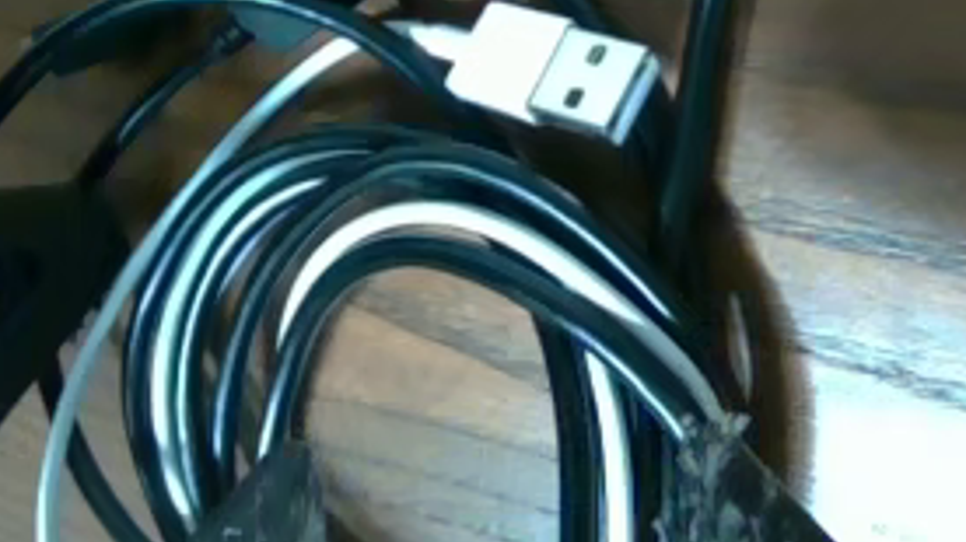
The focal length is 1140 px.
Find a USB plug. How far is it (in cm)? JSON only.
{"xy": [544, 71], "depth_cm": 14.5}
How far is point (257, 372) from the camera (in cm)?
18.1
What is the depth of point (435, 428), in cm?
16.9
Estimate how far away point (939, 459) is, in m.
0.129
